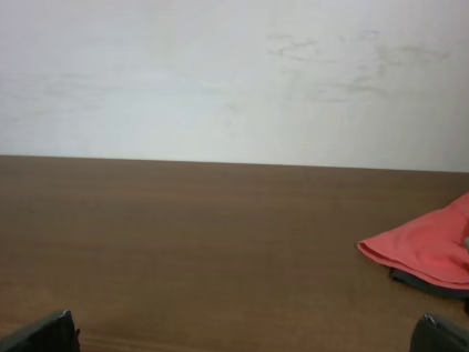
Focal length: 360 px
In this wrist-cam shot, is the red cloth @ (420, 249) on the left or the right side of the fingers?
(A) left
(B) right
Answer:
(B)
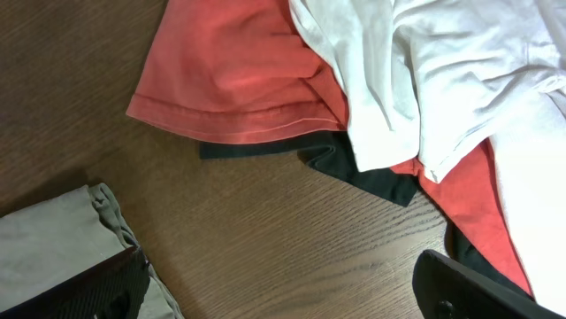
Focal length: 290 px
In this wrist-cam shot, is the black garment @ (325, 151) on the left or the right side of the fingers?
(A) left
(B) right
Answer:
(B)
